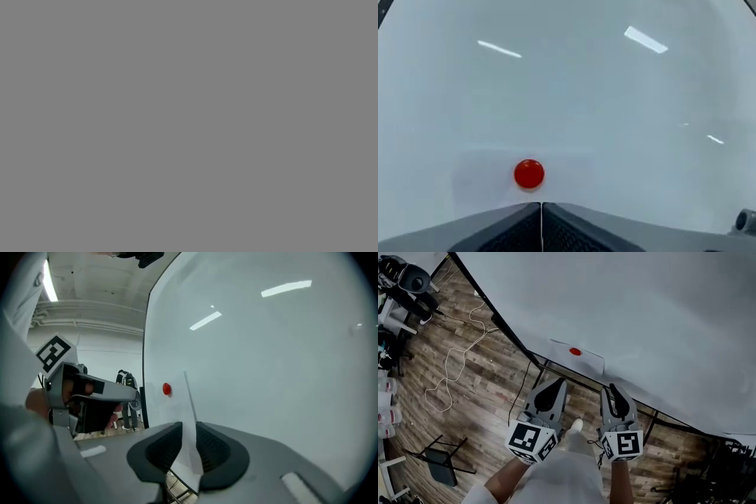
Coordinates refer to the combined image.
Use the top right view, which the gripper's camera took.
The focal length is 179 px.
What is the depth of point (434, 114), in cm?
16.1
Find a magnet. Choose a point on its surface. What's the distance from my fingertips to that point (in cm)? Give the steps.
Where the fingertips would meet: at (560, 196), depth ≈ 11.0 cm
Magnet: at (528, 173), depth ≈ 17.6 cm
Ahead = object depth - fingertip depth = 17.6 - 11.0 = 6.6 cm
Right of the fingertips ≈ -2.7 cm
Down from the fingertips ≈ 0.8 cm
Distance = sqrt(ahead^2 + right^2 + down^2) = sqrt(6.6^2 + (-2.7)^2 + 0.8^2) = 7.2 cm
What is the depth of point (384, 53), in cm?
15.0
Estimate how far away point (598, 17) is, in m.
0.194
